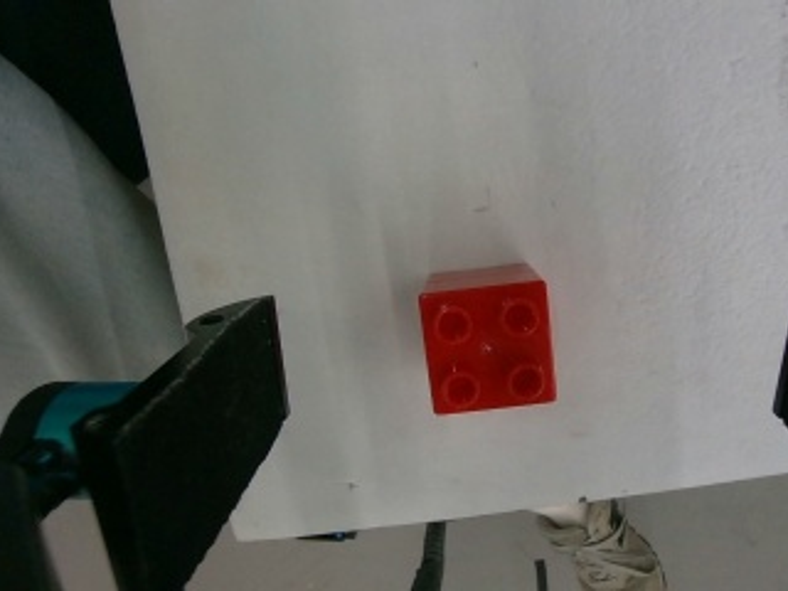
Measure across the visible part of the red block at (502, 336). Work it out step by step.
Physical span ≈ 3.1 cm
Edges: (424, 345), (551, 331)
Span in pixels = √((551 - 424)² + (345 - 331)²) = 128 px
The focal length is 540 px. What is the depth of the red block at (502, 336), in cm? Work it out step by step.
Depth = focal length · physical span / span in pixels = 540 · 3.1 / 128 = 13.1 cm
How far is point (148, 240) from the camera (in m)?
0.26
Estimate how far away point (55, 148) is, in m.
0.25
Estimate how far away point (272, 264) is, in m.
0.16
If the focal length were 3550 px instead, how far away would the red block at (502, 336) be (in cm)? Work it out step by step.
Depth = focal length · physical span / span in pixels = 3550 · 3.1 / 128 = 86.0 cm
